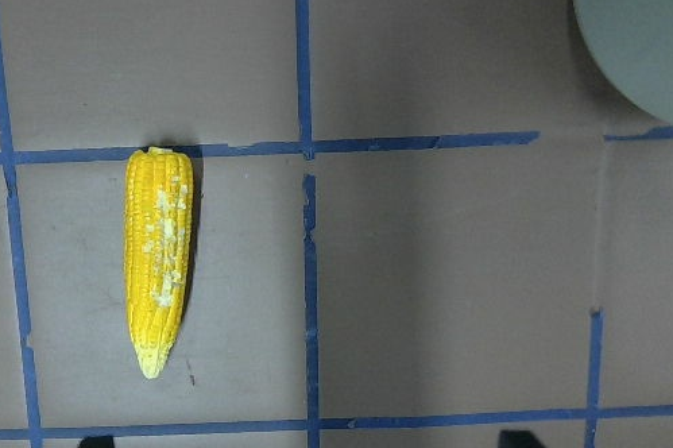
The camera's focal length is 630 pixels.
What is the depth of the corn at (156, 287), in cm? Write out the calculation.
Real span ≈ 17.8 cm
Edge pixels: (154, 377), (160, 149)
Span in pixels = √((160 - 154)² + (377 - 149)²) = 228 px
Depth = focal length · real span / span in pixels = 630 · 17.8 / 228 = 49.2 cm
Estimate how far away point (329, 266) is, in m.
0.51
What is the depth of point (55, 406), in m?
0.54
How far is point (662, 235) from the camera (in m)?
0.51
